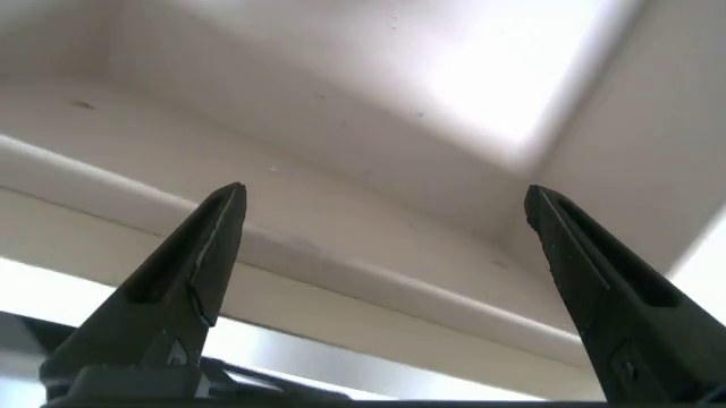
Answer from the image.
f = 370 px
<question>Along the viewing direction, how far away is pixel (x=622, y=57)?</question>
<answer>approx. 26.1 centimetres</answer>
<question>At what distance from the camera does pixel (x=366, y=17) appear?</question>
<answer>approx. 25.3 centimetres</answer>
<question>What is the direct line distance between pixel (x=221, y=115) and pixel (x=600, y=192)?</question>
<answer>approx. 26.0 centimetres</answer>
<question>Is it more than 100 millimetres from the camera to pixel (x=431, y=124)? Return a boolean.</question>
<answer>true</answer>
